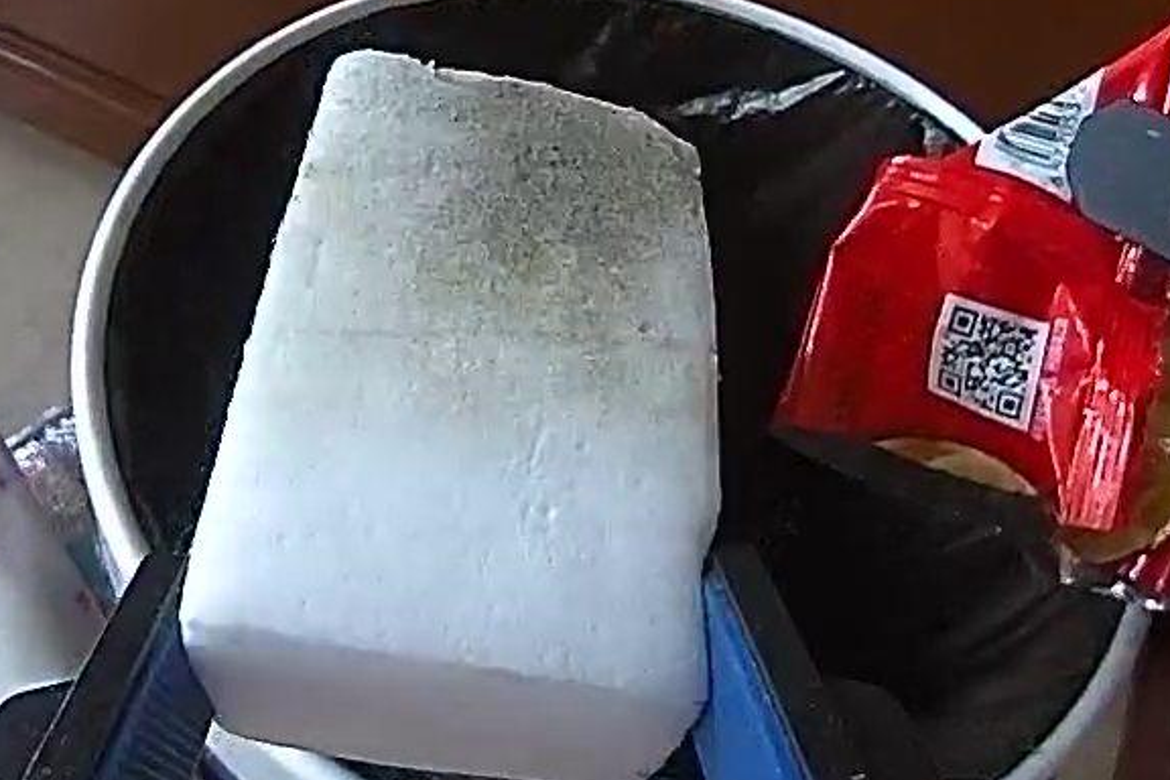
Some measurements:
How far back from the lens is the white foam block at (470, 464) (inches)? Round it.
Roughly 5 inches

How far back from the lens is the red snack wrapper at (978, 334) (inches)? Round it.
Roughly 7 inches

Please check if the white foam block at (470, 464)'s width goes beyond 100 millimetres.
Nope

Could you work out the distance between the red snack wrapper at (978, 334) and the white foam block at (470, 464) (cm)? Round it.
Roughly 9 centimetres

